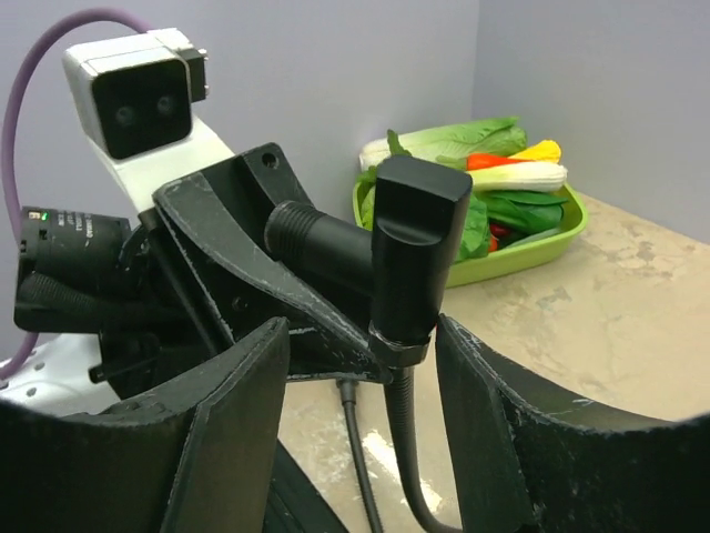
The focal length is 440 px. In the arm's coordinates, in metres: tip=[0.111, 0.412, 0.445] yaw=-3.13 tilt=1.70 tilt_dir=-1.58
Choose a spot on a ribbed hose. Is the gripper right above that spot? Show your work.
Ribbed hose: at (401, 391)
Going straight down, the gripper lands at: (362, 336)
Error right in the picture ≈ 0.011 m
Error up in the picture ≈ -0.004 m
Picture right, in the arm's axes = (cos(yaw), sin(yaw)) = (cos(-3.13), sin(-3.13)) = (-1.000, -0.012)
Picture up, in the arm's axes = (-sin(yaw), cos(yaw)) = (0.012, -1.000)
Move = error right × picture right + error up × picture up = 0.011 × (-1.000, -0.012) + (-0.004) × (0.012, -1.000) = (-0.011, 0.004) m
Target = tip + move = (0.111, 0.412) + (-0.011, 0.004) = (0.100, 0.416) m
Distance to move = √((-0.011)² + 0.004²) = 0.012 m
Lined up (within 0.02 m)? 0.012 < 0.02, so yes
